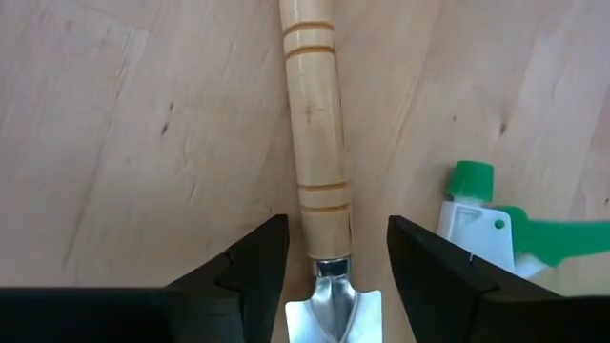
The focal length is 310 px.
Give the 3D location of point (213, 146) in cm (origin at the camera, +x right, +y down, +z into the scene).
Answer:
(-3.1, -0.9, 10.1)

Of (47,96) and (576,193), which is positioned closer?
(47,96)

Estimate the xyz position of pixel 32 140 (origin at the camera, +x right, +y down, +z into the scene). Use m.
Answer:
(-0.080, -0.010, 0.089)

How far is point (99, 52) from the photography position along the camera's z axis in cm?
9.2

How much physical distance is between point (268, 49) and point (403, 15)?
5.3cm

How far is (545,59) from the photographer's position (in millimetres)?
130

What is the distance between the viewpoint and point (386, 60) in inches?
4.46

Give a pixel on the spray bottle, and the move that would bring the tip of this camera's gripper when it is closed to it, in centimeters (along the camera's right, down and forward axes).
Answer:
[504,233], offset (6.2, 0.3, 0.2)

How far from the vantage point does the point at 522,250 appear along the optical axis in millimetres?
115

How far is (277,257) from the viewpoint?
0.09 meters

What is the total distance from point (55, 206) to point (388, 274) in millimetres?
113

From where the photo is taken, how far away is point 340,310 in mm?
102

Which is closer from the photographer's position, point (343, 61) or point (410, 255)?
point (410, 255)

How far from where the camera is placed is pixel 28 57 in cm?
8.8

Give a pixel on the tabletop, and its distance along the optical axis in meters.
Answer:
(125,143), 0.095 meters

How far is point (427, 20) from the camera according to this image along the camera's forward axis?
0.12m

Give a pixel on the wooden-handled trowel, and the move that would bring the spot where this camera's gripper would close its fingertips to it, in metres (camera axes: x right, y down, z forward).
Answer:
[317, 143], offset (-0.007, -0.029, -0.013)

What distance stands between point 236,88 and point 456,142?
0.09 m

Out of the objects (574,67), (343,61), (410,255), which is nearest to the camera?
(410,255)

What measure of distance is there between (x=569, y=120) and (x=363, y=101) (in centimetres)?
9.8
